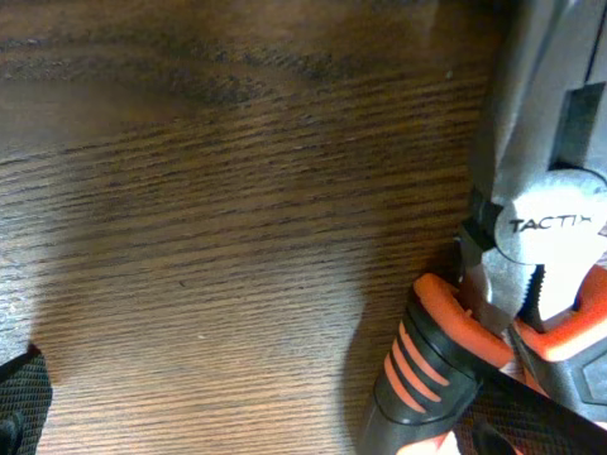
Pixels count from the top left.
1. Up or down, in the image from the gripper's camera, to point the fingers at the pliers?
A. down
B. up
B.
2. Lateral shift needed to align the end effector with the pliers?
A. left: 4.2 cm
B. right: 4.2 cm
B.
